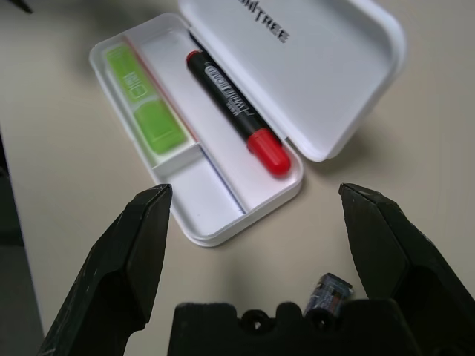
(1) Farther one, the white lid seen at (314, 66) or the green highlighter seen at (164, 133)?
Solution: The green highlighter.
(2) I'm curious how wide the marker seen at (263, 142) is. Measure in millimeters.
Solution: 18 millimeters.
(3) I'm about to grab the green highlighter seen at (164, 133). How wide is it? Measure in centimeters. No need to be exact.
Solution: 2 centimeters.
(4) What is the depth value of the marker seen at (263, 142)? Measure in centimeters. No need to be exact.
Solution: 19 centimeters.
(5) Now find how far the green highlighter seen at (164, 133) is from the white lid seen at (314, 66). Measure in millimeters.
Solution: 107 millimeters.
